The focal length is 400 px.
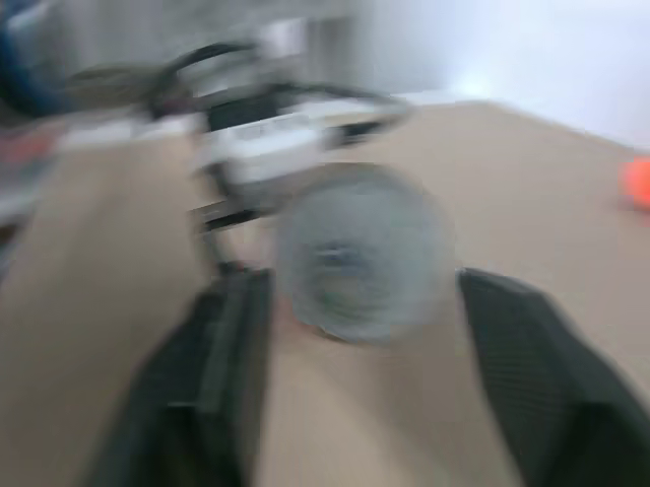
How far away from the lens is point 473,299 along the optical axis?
9.5 cm

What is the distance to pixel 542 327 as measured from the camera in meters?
0.069

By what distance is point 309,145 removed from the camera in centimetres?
19.0

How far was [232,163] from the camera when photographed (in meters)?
0.176

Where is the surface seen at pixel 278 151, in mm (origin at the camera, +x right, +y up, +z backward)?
(-22, 42, -181)

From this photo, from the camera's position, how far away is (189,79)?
0.222 meters

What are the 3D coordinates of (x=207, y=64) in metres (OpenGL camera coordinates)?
(-0.067, 0.100, -0.221)

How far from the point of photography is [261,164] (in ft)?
0.587

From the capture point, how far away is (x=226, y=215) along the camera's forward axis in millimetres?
228

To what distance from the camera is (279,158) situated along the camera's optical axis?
0.600 ft

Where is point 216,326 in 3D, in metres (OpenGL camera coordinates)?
(-0.018, -0.014, -0.067)

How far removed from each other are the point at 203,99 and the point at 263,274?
6.58 inches

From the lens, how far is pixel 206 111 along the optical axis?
225 millimetres
